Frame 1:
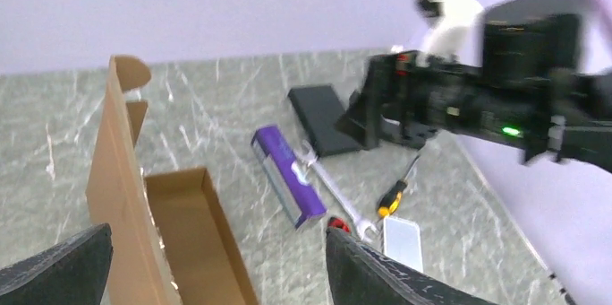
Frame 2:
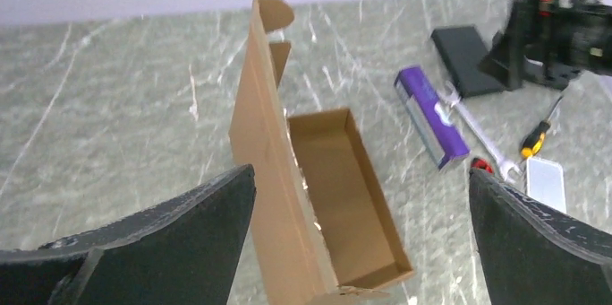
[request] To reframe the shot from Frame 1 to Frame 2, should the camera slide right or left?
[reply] left
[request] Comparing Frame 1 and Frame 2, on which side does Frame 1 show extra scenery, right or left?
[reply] right
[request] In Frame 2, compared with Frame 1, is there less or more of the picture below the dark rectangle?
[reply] more
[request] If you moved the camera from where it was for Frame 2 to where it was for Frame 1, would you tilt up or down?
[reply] up
